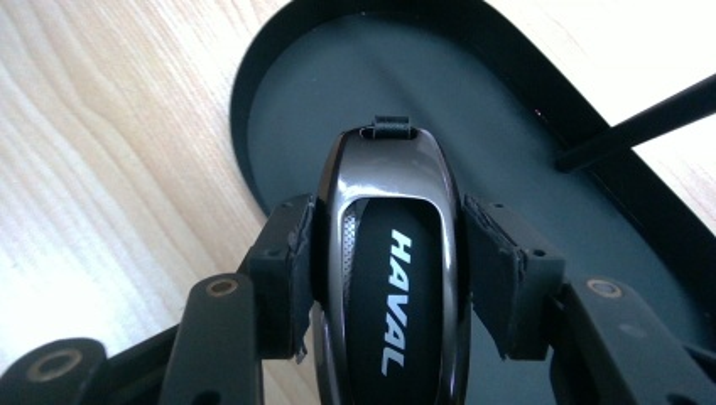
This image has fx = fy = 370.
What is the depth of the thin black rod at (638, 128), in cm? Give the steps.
Physical span ≈ 1.1 cm
Edge pixels: (633, 117), (645, 141)
Apparent span = √((645 − 633)² + (141 − 117)²) = 27 px
Distance from the camera = focal length × physical span / apparent span = 370 × 1.1 / 27 = 15.1 cm
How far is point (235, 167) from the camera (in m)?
0.191
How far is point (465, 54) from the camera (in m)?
0.208
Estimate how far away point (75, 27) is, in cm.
20.2
